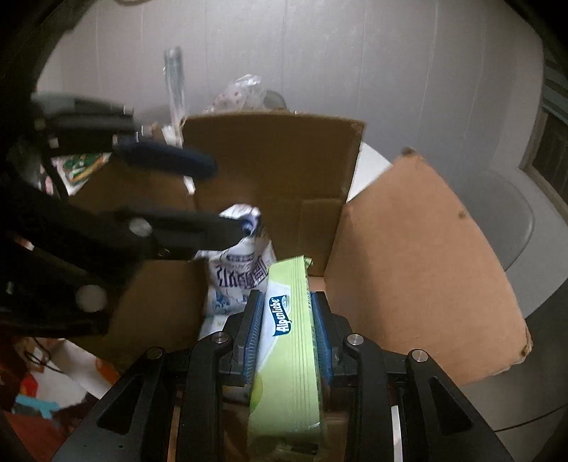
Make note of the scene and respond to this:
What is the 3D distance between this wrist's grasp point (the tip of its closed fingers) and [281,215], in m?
0.085

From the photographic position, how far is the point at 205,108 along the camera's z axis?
3.261ft

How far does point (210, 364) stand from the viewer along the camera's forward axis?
0.209ft

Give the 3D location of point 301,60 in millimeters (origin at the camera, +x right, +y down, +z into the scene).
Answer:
(84, -905, 803)

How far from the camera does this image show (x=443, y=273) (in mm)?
88

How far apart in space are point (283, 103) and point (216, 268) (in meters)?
1.046

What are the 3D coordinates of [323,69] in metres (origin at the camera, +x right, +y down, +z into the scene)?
(0.196, -0.872, 0.831)

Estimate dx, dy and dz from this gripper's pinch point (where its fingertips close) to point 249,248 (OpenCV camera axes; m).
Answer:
(-0.028, -0.032, 0.038)

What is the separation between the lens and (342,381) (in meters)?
0.064

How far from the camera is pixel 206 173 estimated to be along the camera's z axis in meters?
0.116

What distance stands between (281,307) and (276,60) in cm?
116.9

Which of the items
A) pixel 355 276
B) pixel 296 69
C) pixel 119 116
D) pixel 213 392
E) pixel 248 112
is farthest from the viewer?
pixel 296 69

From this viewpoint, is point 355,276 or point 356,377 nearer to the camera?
point 356,377

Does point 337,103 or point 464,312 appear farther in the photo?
point 337,103

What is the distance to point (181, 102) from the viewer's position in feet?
1.470

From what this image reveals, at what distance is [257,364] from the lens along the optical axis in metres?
0.087

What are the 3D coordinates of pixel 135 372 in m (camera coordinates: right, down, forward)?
(-0.051, 0.045, 0.053)

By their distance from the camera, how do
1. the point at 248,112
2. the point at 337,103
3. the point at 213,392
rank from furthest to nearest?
the point at 337,103, the point at 248,112, the point at 213,392

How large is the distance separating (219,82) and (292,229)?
1133mm

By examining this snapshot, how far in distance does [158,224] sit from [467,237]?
0.450 feet

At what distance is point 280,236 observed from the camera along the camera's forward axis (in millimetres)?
208

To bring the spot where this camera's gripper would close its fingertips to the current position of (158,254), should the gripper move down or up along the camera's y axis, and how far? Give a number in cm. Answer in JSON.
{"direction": "up", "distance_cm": 3.2}

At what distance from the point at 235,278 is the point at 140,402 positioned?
0.136m

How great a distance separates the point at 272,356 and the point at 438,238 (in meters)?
0.105

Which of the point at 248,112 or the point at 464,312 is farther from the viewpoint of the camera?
the point at 248,112

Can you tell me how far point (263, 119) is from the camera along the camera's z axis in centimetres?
12.8

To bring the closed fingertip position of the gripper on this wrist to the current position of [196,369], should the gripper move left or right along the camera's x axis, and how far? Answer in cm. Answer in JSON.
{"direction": "left", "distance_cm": 3.1}
